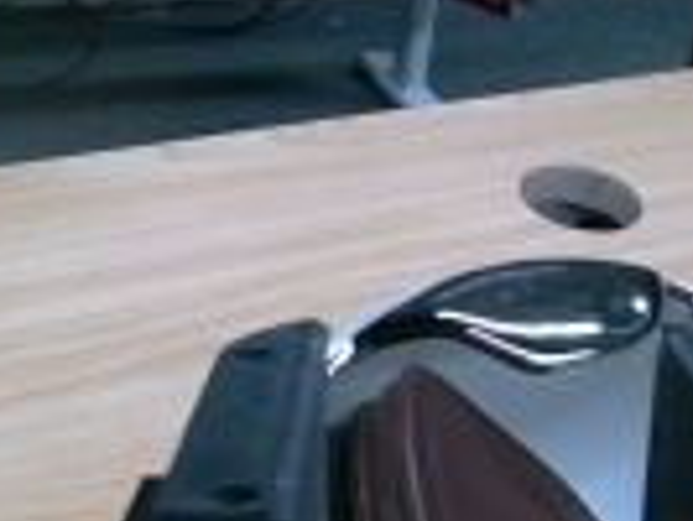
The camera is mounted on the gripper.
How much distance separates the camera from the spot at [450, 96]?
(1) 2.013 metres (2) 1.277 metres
(1)
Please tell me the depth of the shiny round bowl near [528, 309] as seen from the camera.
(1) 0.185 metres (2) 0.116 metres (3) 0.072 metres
(1)
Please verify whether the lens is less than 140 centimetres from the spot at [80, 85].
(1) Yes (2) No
(2)
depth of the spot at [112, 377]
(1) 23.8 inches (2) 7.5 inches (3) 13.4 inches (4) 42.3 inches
(3)
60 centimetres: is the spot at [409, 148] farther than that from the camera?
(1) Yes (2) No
(2)
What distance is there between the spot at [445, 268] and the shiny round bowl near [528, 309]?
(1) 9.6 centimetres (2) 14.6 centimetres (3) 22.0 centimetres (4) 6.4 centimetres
(3)
